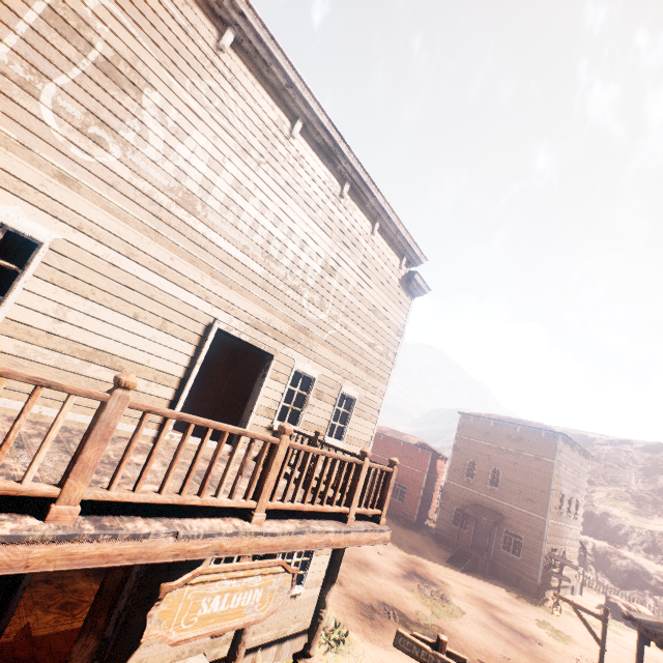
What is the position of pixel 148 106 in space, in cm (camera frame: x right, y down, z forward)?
(-299, -369, 543)

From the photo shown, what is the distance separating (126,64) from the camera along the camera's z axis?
5.17 m

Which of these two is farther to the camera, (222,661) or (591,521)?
(591,521)

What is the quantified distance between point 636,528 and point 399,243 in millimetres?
47858

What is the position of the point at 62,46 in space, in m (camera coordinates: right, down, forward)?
(-3.72, -3.95, 4.59)

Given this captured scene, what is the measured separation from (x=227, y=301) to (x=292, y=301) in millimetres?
1743

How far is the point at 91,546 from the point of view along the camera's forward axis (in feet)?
8.00

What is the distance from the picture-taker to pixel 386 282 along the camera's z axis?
1101cm

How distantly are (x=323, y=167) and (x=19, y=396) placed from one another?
25.0ft

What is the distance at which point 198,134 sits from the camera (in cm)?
606

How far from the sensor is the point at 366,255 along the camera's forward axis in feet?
33.0

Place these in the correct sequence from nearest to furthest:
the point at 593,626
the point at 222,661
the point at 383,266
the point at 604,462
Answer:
the point at 222,661
the point at 383,266
the point at 593,626
the point at 604,462

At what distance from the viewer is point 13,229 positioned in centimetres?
436

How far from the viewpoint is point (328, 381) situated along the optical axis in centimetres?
920

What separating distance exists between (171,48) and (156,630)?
7976 millimetres

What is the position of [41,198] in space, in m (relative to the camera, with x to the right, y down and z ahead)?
(-3.97, -1.82, 4.54)

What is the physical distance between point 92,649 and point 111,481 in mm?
1692

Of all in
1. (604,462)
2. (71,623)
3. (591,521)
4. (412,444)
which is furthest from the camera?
(604,462)

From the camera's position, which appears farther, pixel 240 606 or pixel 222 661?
pixel 222 661

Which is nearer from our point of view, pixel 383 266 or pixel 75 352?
pixel 75 352

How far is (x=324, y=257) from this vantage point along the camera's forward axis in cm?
873

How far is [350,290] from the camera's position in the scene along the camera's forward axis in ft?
31.6

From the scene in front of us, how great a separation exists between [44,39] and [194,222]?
285 centimetres
